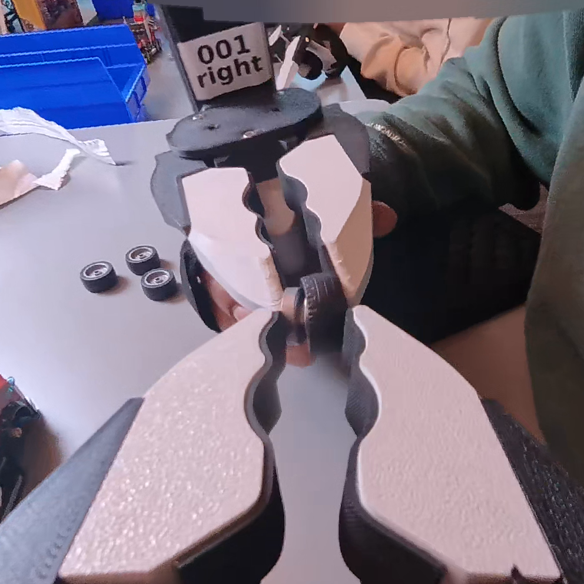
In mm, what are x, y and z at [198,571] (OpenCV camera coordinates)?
(-13, 39, 61)

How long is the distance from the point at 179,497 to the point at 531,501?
2.16 inches

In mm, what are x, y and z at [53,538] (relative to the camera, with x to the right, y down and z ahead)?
(-34, 36, 65)

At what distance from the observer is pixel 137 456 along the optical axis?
3.11 inches

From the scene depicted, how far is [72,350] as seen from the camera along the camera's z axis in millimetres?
308

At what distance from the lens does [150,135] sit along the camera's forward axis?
59.1cm

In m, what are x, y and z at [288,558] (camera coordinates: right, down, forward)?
(-0.001, 0.115, 0.189)

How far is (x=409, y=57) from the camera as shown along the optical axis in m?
0.96

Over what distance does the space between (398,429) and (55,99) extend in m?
0.68

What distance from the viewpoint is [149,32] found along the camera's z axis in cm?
103.5

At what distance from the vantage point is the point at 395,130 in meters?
0.34

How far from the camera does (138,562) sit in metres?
0.06

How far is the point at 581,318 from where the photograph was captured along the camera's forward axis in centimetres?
21.6

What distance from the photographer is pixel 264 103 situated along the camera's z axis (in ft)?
0.79
